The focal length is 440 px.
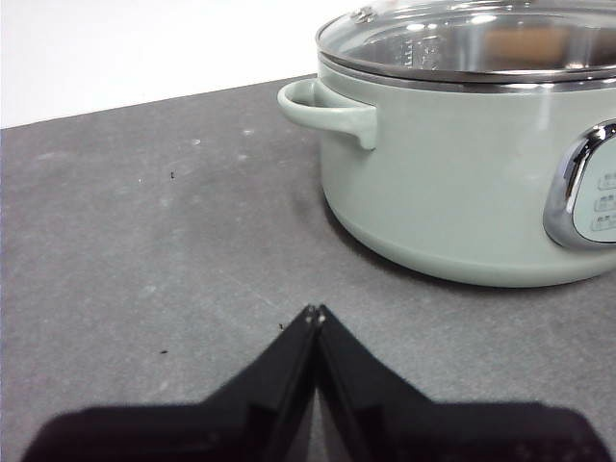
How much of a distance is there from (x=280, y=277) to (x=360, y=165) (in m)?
0.10

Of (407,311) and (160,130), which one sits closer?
(407,311)

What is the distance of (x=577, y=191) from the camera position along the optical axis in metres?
0.21

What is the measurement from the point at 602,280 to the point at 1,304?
41.4cm

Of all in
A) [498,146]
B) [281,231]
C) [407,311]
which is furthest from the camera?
[281,231]

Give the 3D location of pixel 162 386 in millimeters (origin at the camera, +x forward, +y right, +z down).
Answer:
(249, -87, 88)

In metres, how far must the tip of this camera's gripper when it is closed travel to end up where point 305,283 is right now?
0.17

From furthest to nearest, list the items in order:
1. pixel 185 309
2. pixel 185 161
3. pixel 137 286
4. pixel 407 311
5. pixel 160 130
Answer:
pixel 160 130
pixel 185 161
pixel 137 286
pixel 185 309
pixel 407 311

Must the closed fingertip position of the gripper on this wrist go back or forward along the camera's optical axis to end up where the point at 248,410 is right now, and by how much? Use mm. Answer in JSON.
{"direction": "back", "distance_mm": 76}

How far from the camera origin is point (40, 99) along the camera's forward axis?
64.3cm

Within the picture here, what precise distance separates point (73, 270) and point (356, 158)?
24.1 cm

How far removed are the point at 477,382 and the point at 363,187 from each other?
5.00 inches

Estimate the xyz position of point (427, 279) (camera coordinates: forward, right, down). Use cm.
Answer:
(29.8, 7.7, 3.3)

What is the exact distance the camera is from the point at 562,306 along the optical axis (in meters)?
0.27

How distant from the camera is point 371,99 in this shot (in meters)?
0.24

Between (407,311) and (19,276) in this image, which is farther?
(19,276)

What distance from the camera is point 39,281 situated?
337mm

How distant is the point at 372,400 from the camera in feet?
0.26

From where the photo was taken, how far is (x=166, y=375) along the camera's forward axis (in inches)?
10.01

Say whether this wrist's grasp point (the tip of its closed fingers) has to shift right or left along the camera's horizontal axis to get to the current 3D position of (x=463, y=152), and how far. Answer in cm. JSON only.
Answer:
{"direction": "right", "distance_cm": 7.4}

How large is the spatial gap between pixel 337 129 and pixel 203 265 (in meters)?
0.16

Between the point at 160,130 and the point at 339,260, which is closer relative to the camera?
the point at 339,260

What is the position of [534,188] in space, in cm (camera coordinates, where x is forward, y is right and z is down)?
(21.7, 10.8, -2.1)

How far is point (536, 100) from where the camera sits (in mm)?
197

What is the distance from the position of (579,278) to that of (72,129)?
63.2cm

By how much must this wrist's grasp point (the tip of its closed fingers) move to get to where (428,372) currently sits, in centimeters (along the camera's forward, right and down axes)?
(10.6, 6.2, 5.0)

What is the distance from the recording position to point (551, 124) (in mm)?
201
